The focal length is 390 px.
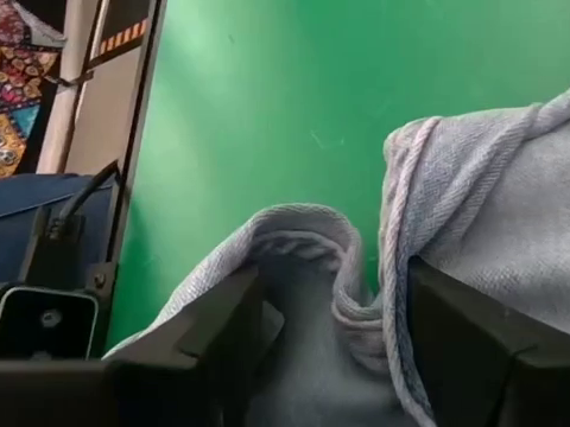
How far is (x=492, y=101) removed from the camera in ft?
0.43

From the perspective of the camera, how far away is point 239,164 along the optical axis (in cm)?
18.6

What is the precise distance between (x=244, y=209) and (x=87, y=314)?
88mm

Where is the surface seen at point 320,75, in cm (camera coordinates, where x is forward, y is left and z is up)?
(17.5, -1.6, 6.3)

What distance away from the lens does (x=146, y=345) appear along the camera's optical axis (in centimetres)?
6.0

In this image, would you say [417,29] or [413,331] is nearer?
[413,331]

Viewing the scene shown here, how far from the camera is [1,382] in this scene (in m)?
0.04

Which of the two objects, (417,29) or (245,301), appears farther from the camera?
(417,29)

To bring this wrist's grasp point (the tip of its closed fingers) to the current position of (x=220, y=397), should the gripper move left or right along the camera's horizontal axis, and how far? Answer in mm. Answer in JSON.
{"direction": "left", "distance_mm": 23}

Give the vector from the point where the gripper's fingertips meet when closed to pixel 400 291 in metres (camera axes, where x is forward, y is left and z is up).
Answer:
(-0.013, -0.017, 0.000)

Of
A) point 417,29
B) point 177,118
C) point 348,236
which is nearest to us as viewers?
point 348,236

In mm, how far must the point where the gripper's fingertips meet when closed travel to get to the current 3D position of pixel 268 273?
17

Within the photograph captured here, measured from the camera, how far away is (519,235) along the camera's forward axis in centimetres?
9.9

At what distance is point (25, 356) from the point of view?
158 millimetres

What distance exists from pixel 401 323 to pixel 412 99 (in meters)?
0.09

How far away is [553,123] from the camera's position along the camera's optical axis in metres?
0.10

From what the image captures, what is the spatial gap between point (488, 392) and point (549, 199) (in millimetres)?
60

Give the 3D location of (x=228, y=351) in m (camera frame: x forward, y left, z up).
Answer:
(0.069, 0.010, -0.025)

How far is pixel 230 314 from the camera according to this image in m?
0.07

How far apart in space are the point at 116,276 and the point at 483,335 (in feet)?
0.60

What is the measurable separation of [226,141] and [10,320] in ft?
0.40

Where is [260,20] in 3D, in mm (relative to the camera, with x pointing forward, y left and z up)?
(208, 13, 105)

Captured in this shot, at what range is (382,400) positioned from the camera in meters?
0.10

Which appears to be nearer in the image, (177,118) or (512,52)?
(512,52)

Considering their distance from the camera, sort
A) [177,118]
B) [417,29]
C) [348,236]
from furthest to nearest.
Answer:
[177,118]
[417,29]
[348,236]

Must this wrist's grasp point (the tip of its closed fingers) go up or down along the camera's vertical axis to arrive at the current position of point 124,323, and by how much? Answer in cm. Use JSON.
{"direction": "down", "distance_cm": 3.6}
